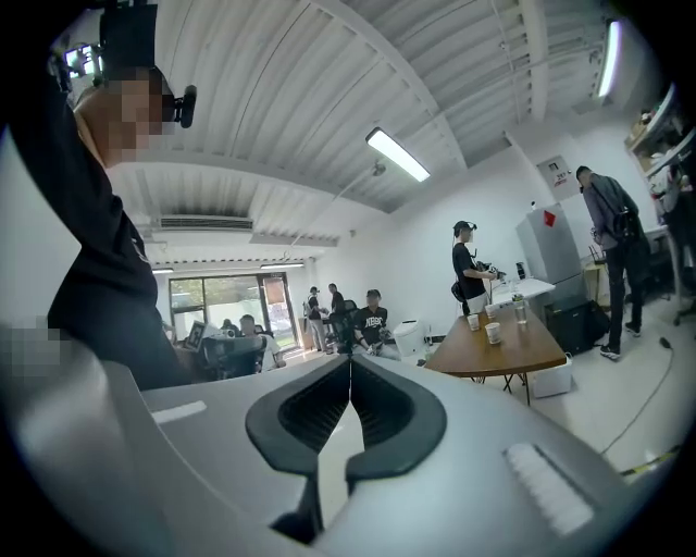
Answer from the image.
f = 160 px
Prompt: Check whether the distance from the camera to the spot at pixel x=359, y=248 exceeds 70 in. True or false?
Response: True

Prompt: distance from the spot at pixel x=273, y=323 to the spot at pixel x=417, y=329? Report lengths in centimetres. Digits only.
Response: 401.4

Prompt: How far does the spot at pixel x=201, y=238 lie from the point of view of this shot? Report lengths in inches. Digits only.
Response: 78.2

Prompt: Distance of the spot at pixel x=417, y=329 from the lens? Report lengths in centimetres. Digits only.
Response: 260.9

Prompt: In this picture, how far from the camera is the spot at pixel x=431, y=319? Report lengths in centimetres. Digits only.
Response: 273.6

